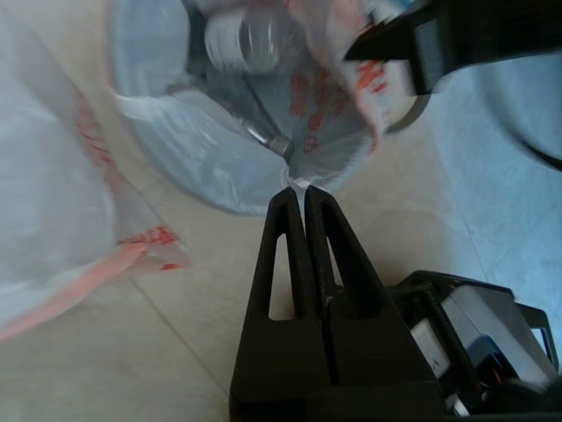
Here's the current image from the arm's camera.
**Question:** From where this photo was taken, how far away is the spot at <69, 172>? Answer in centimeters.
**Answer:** 33.4 centimeters

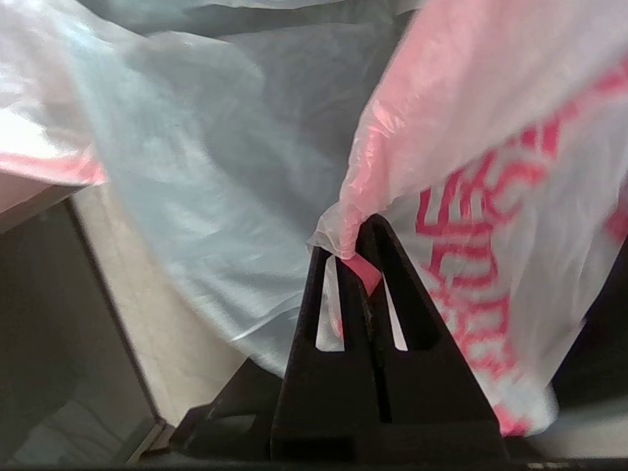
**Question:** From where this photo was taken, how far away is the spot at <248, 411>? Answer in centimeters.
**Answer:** 42.5 centimeters

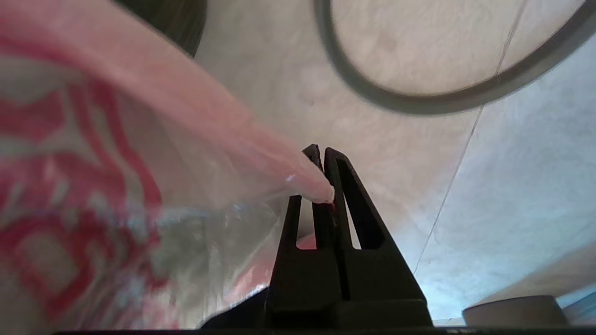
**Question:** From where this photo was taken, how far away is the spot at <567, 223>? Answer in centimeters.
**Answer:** 55.2 centimeters

